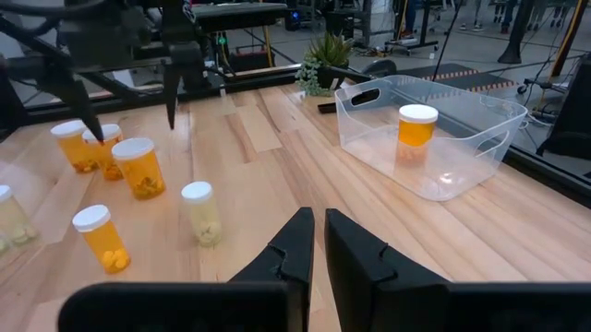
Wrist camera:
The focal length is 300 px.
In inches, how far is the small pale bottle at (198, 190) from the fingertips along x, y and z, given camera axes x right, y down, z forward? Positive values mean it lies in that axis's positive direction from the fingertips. (-3.9, 0.1, 6.6)
